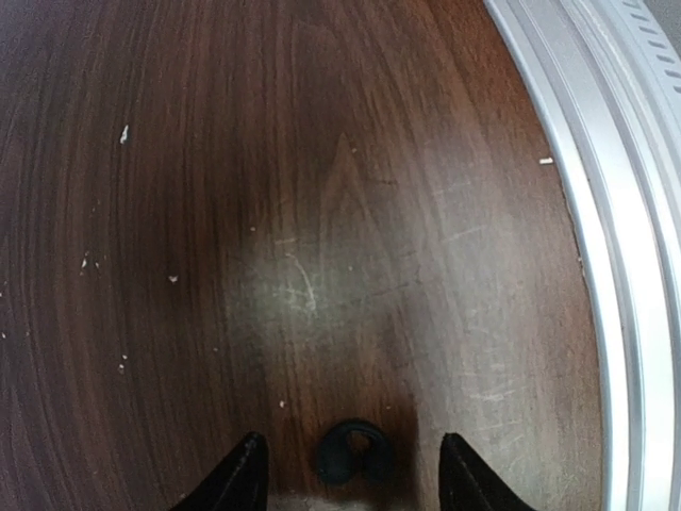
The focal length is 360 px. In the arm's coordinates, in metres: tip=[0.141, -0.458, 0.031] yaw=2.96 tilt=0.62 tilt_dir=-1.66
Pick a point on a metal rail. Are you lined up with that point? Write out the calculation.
Metal rail: at (596, 213)
Spot straight below the gripper: (357, 436)
Error right in the image ≈ 0.096 m
Error up in the image ≈ 0.079 m
Image right, in the arm's axes = (cos(yaw), sin(yaw)) = (cos(2.96), sin(2.96)) = (-0.984, 0.181)
Image up, in the arm's axes = (-sin(yaw), cos(yaw)) = (-0.181, -0.984)
Move = error right × image right + error up × image up = 0.096 × (-0.984, 0.181) + 0.079 × (-0.181, -0.984) = (-0.109, -0.060) m
Goal = tip + move = (0.141, -0.458) + (-0.109, -0.060) = (0.032, -0.518) m
Distance to move = √((-0.109)² + (-0.060)²) = 0.124 m
Lined up (within 0.02 m)? 0.124 ≥ 0.02, so no
